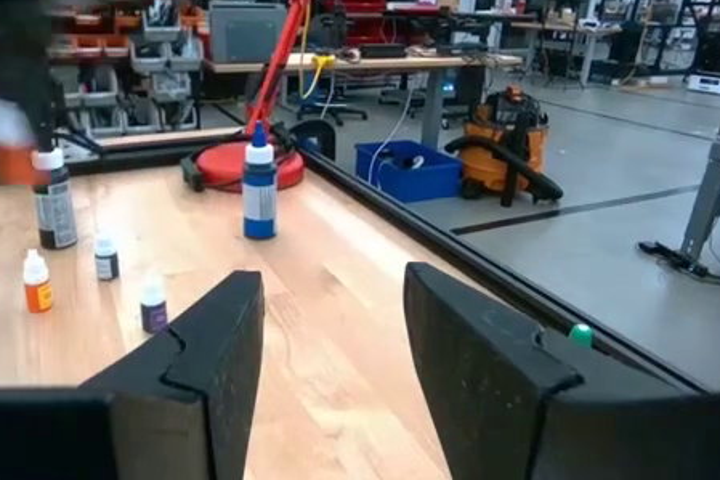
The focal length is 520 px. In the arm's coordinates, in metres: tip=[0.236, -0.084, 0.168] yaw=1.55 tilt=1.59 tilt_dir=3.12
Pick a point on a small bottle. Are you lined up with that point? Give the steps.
Small bottle: at (34, 268)
Going straight down, the gripper lands: below the image
Offset right in the image ≈ -0.202 m
Offset up in the image ≈ 0.261 m
Image right, in the arm's axes = (cos(yaw), sin(yaw)) = (cos(1.55), sin(1.55)) = (0.021, 1.000)
Image up, in the arm's axes = (-sin(yaw), cos(yaw)) = (-1.000, 0.021)
Move = offset right * image right + offset up * image up = -0.202 * (0.021, 1.000) + 0.261 * (-1.000, 0.021) = (-0.265, -0.197) m
New position = tip + move = (0.236, -0.084) + (-0.265, -0.197) = (-0.029, -0.281) m
Distance to move = sqrt((-0.265)^2 + (-0.197)^2) = 0.330 m
Lined up (within 0.02 m)? 0.330 >= 0.02, so no
